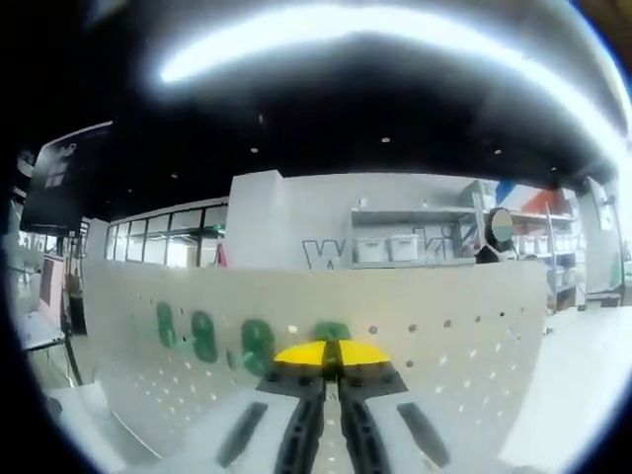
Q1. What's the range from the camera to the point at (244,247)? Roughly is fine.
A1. 2.6 m

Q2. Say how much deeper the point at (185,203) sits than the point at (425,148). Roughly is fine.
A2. 1.4 m

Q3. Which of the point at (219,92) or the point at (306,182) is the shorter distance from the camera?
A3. the point at (219,92)

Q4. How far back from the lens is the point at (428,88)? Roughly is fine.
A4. 1.4 m

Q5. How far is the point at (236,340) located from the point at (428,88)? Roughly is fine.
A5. 2.2 m

